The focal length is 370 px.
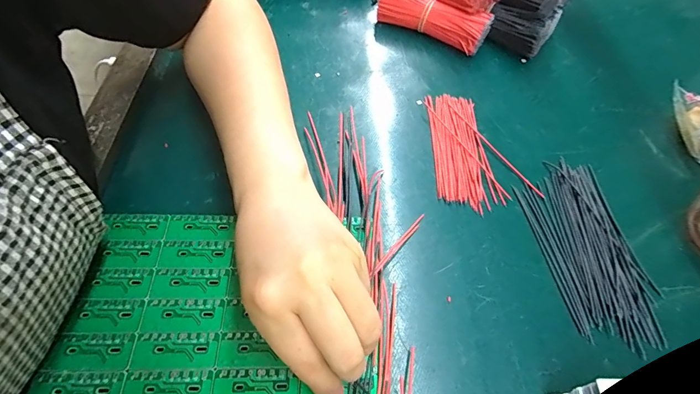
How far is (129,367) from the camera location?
206mm

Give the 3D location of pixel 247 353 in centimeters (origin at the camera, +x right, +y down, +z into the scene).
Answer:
(-6.0, 9.2, 21.5)

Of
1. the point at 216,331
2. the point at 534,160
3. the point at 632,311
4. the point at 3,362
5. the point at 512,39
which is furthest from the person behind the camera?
the point at 512,39

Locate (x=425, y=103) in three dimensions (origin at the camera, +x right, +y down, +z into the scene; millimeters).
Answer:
(71, -88, 345)

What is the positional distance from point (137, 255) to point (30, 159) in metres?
0.10

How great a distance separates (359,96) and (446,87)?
0.09 meters

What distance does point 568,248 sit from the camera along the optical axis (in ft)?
0.88

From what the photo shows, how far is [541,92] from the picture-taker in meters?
0.37

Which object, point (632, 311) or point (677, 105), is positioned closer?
point (632, 311)

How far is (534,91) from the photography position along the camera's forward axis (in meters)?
0.37

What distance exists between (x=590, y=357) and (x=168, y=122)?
380 mm

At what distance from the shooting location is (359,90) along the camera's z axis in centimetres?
35.4

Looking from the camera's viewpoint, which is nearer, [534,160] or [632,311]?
[632,311]

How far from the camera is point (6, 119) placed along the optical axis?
160mm

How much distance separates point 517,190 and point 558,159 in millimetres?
55

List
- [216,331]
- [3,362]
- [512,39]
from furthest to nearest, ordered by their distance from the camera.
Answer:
[512,39] → [216,331] → [3,362]

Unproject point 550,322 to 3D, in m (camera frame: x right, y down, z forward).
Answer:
(0.132, 0.082, 0.240)

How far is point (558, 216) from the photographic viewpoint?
11.11 inches

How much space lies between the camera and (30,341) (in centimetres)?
17.4

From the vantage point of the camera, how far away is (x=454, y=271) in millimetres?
256

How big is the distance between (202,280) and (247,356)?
0.06 m

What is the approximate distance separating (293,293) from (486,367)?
138mm

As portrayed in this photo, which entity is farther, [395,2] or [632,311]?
[395,2]
